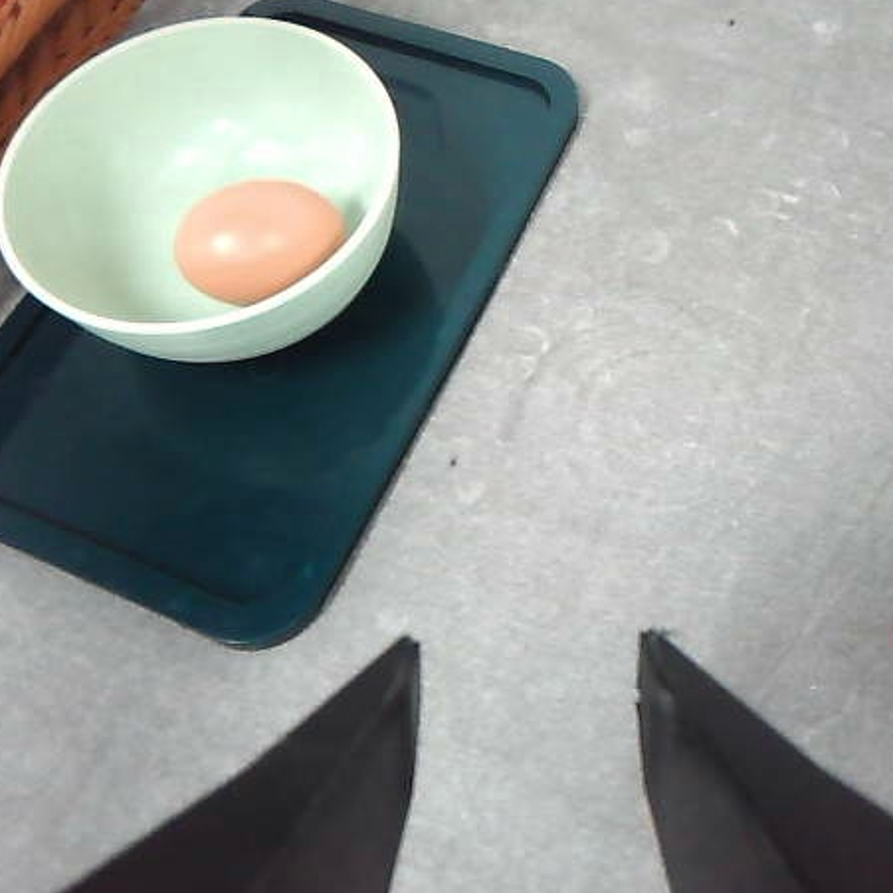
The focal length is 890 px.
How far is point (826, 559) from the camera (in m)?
0.296
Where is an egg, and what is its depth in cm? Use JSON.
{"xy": [252, 238], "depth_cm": 30.9}
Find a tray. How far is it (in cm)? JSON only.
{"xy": [212, 492], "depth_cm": 31.2}
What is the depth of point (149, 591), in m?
0.293
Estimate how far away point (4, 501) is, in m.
0.313
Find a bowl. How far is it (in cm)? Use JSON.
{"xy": [189, 109], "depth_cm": 33.5}
